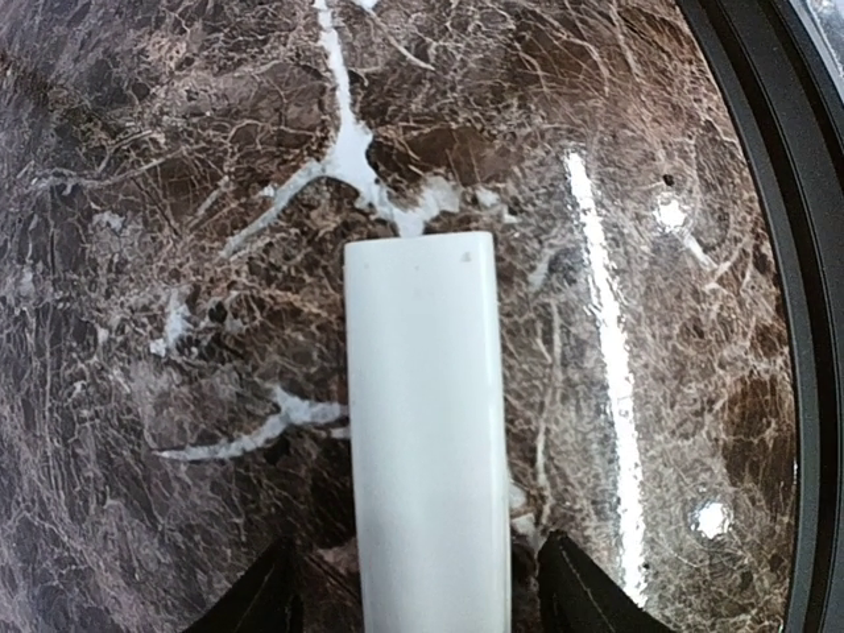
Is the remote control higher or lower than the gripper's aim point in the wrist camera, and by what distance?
up by 4.0cm
